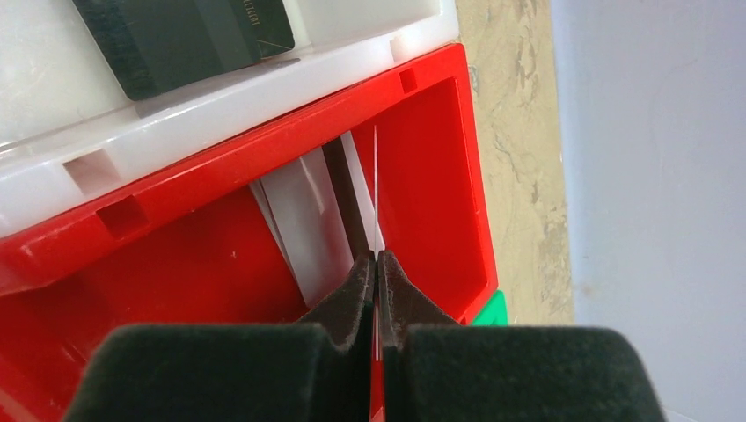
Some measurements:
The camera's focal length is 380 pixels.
If someone said the black card located at (185, 35) is to the right of the thin card located at (376, 198) in this photo, would they be right?
Answer: no
Treating the image as a 2D array with row 0 at the bottom, is the silver-grey card located at (303, 220) in a higher-numbered row than the black card located at (185, 35)?
Answer: no
Copying the photo's arrangement of the black card located at (185, 35) and the thin card located at (376, 198) onto a shelf, which side would the thin card located at (376, 198) occupy, left or right?
Answer: right
Should a centred tool travel towards or away from the right side of the frame to grab the white bin located at (220, 114)?
Answer: away from
